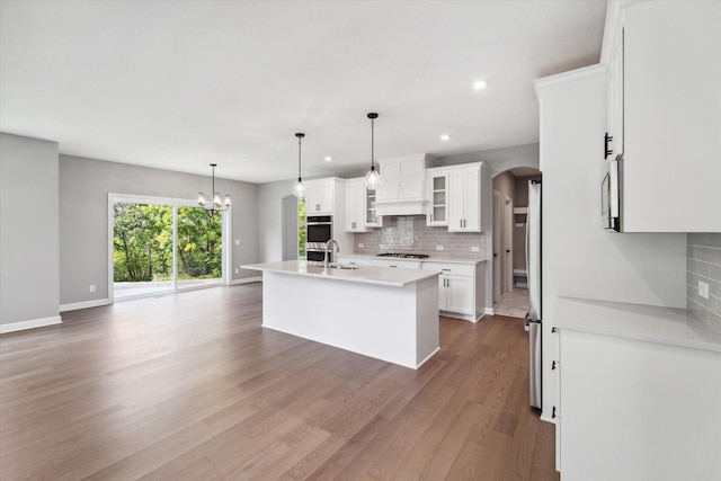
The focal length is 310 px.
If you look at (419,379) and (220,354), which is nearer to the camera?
(419,379)

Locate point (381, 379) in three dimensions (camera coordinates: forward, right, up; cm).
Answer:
(289, 19, -127)

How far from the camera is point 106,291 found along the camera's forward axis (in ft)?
19.5

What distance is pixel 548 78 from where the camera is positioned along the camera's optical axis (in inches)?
89.2

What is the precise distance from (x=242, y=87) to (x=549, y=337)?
330 centimetres

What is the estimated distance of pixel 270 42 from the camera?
2219mm

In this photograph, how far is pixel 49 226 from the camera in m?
4.58

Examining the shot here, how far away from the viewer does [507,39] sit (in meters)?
2.19

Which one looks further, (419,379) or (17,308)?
(17,308)

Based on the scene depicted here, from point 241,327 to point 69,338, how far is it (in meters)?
2.07

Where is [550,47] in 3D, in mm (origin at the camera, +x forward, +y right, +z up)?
(2289, 1380, 1400)

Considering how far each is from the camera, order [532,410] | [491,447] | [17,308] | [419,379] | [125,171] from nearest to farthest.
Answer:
[491,447] → [532,410] → [419,379] → [17,308] → [125,171]

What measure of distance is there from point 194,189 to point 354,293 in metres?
5.63

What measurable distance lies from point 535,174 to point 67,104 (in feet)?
28.0

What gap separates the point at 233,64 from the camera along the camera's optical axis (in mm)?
2520

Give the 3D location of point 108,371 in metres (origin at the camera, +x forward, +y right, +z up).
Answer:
(3.04, -2.43, -1.26)

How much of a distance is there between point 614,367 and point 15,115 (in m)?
5.82

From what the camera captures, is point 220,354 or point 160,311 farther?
point 160,311

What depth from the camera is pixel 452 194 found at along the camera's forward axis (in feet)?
16.7

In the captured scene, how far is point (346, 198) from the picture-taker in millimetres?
6422

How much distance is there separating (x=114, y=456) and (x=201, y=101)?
3.04 m

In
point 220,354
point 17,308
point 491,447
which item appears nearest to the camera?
point 491,447

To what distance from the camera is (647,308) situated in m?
1.87
